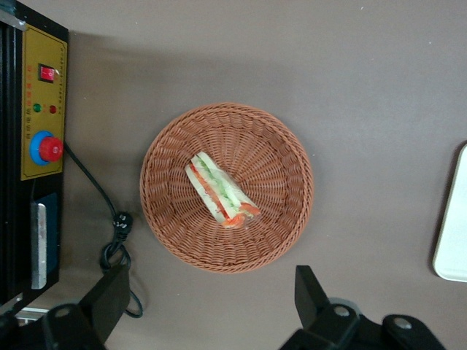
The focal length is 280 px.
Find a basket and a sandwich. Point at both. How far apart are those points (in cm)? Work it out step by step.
Basket: pixel (164, 219), depth ≈ 50.9 cm
Sandwich: pixel (220, 188), depth ≈ 43.2 cm
Gap in the image plane ≈ 12.1 cm
Depth gap = 50.9 - 43.2 = 7.7 cm
Distance = √(gap in the image plane² + depth gap²) = √(12.1² + 7.7²) = 14.3 cm
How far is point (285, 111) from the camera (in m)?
0.50
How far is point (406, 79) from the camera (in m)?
0.48
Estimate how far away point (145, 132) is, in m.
0.52
